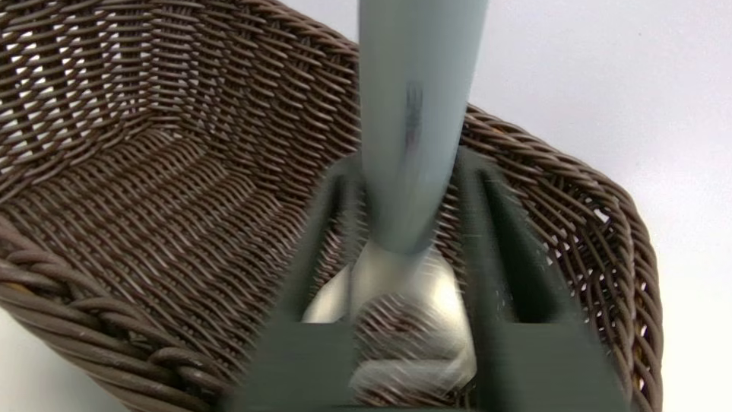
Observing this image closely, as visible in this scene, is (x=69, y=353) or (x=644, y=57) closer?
(x=69, y=353)

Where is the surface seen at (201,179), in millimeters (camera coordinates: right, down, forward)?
(-98, -16, 291)

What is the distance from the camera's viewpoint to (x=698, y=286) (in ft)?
0.813

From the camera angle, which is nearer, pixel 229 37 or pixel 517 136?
pixel 517 136

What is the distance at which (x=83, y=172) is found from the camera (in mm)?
262

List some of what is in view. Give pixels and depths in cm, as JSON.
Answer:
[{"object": "dark basket", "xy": [58, 324], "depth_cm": 11.2}]

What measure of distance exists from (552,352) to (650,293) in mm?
136

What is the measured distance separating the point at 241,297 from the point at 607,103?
195 mm

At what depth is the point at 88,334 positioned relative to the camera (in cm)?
11.2

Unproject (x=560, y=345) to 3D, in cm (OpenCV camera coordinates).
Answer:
(2.9, 2.1, 7.5)

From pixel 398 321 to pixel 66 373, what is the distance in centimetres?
15.0

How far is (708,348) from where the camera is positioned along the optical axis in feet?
0.856

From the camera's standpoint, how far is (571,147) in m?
0.243

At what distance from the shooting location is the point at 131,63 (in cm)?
28.1

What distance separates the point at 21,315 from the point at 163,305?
4.52 inches

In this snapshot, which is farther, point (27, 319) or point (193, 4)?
point (193, 4)

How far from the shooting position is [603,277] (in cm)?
20.4

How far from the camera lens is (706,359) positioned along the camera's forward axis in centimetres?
26.4
